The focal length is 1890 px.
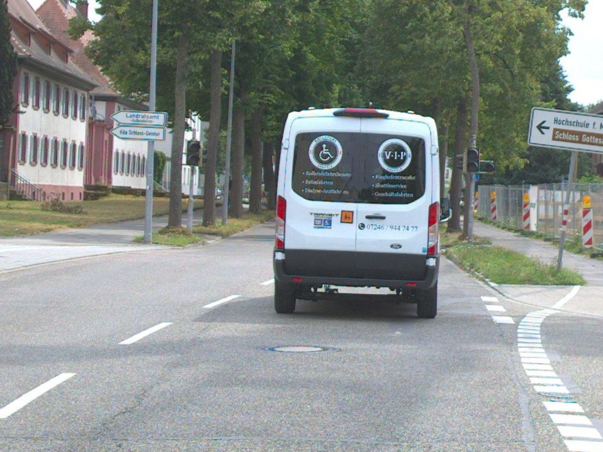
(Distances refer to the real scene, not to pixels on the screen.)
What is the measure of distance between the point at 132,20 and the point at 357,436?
42.3m

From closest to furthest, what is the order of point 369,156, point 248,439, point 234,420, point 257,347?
point 248,439 < point 234,420 < point 257,347 < point 369,156

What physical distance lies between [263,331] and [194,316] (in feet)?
8.38

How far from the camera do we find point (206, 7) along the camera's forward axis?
176 ft

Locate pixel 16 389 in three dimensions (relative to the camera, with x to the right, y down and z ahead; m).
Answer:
(-2.10, 1.20, 13.97)

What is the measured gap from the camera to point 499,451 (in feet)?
36.4

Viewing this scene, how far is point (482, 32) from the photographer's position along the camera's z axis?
198 feet

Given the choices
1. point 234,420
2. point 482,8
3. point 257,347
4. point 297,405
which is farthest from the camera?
point 482,8

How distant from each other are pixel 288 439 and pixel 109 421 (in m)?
1.44

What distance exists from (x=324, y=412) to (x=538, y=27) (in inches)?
2147

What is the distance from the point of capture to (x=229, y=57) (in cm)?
6473

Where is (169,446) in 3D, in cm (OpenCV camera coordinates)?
(-77, 127, 1096)

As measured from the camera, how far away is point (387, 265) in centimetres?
2173

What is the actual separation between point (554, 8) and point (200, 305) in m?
37.6

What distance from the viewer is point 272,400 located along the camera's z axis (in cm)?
1342

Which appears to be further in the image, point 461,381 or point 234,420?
point 461,381

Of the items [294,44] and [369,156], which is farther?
[294,44]

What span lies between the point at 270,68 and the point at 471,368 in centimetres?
5943

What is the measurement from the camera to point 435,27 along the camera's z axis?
67226 mm

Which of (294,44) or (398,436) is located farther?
(294,44)

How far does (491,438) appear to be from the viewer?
38.3 ft

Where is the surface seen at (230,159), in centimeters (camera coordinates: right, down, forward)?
(-245, -228, 6475)

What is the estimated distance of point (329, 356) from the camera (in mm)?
17178
